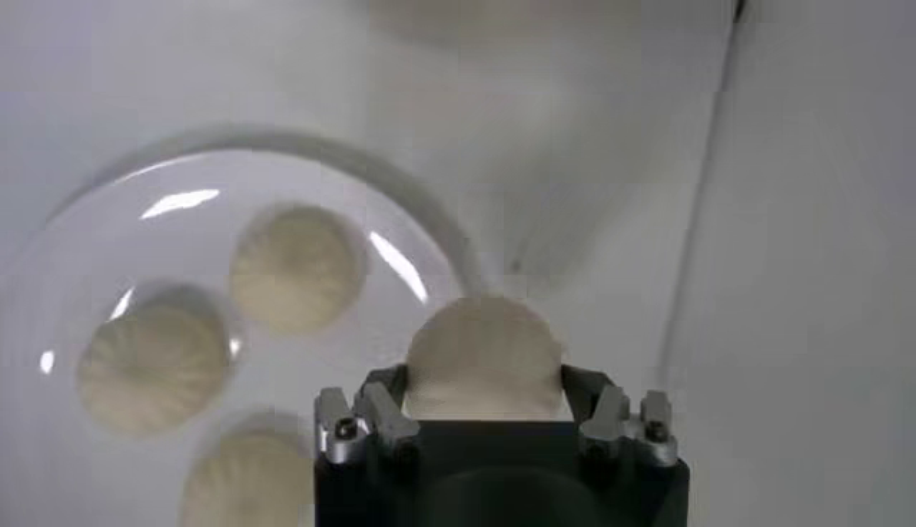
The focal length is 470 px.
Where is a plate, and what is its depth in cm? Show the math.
Pixel: (148, 235)
Endpoints: (105, 185), (246, 424)
Size in pixels = √((246 − 105)² + (424 − 185)²) = 277 px
True size ≈ 19.3 cm
Distance = focal length × true size ÷ size in pixels = 470 × 19.3 ÷ 277 = 32.7 cm
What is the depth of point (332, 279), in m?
0.360
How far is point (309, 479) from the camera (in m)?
0.361
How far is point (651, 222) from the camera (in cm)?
43.6
